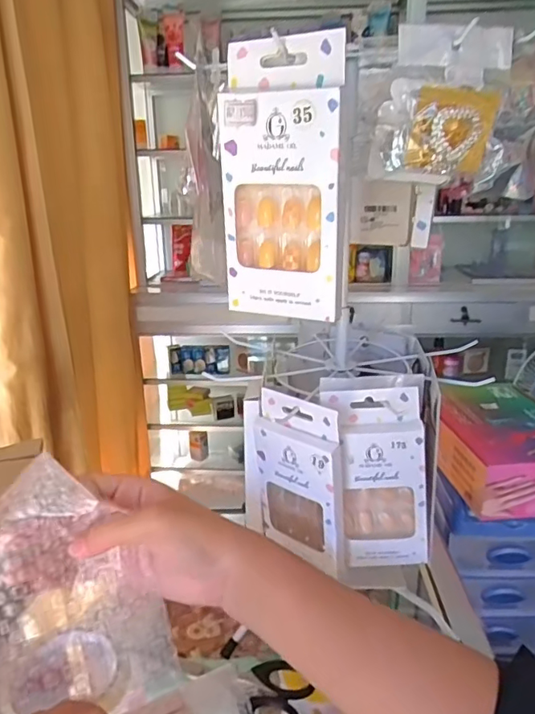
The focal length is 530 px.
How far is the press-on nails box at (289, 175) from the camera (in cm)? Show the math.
Edges: (282, 36), (276, 316)
Physical size ≈ 15.3 cm
Apparent size = √((282 − 276)² + (316 − 36)²) = 280 px
Depth = focal length × physical size / apparent size = 530 × 15.3 / 280 = 29.0 cm
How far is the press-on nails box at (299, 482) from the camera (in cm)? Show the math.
Edges: (252, 388), (337, 577)
Physical size ≈ 15.3 cm
Apparent size = √((337 − 252)² + (577 − 388)²) = 207 px
Depth = focal length × physical size / apparent size = 530 × 15.3 / 207 = 39.2 cm
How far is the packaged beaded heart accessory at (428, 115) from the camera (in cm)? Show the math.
Edges: (435, 23), (435, 184)
Physical size ≈ 8.6 cm
Apparent size = 184 − 23 = 161 px
Depth = focal length × physical size / apparent size = 530 × 8.6 / 161 = 28.3 cm
